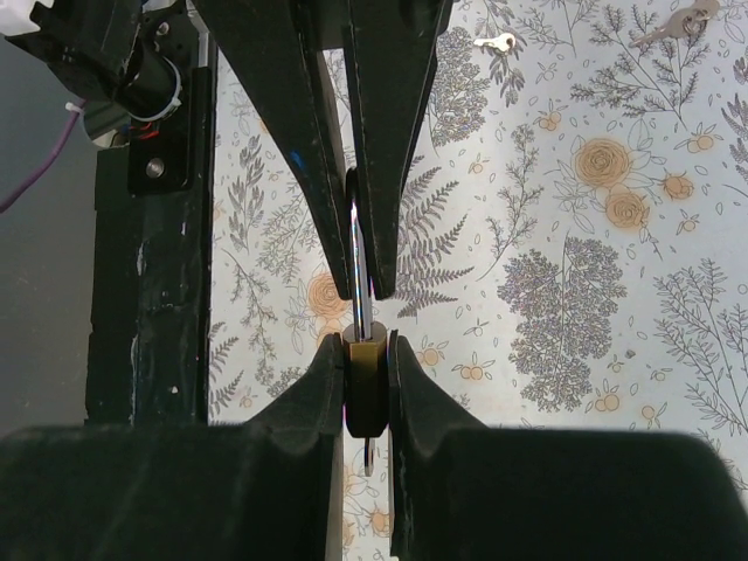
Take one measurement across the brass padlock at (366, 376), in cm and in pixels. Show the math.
Physical size: about 2.6 cm
Endpoints: (365, 342), (369, 437)
Size in the image = sqrt((369 - 365)^2 + (437 - 342)^2) = 95 px
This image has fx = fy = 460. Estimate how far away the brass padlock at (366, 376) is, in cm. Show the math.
Depth = focal length * physical size / size in the image = 460 * 2.6 / 95 = 12.6 cm
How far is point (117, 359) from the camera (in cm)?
42.9
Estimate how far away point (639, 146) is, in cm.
34.4
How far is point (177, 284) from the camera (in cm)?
42.7
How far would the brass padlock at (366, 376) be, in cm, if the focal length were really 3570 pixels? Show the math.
Depth = focal length * physical size / size in the image = 3570 * 2.6 / 95 = 97.7 cm
